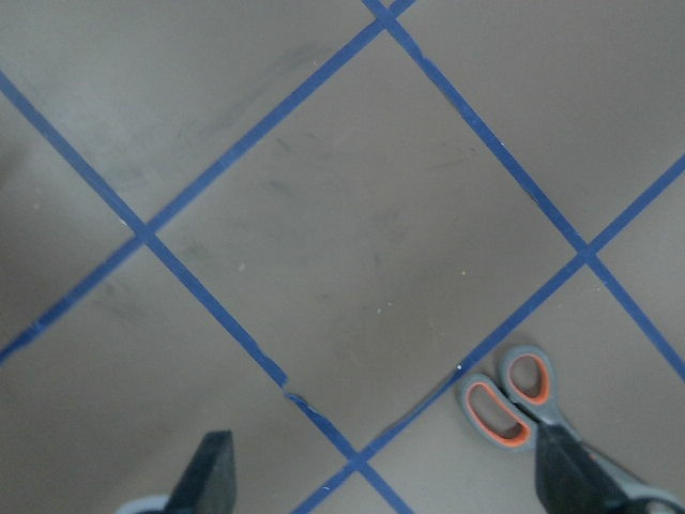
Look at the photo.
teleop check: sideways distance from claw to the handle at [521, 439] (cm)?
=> 12.3 centimetres right
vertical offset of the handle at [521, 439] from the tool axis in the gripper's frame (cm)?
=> 10.5 centimetres down
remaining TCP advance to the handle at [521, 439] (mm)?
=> roughly 216 millimetres
